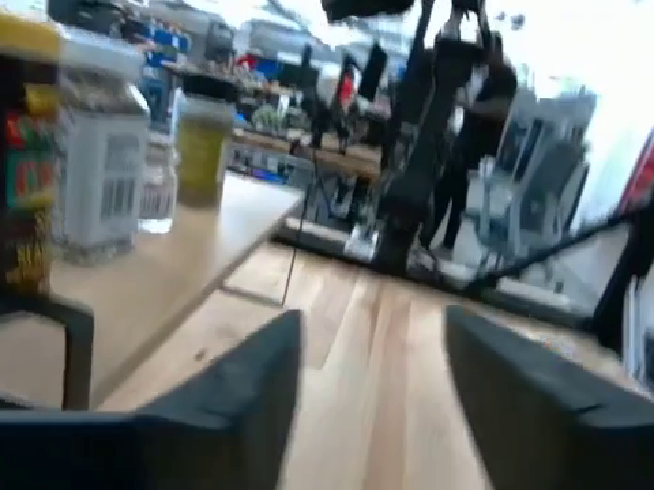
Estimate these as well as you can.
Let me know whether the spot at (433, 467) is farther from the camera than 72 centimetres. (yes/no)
No.
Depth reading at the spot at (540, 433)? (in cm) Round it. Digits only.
7
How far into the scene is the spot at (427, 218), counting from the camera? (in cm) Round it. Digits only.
72
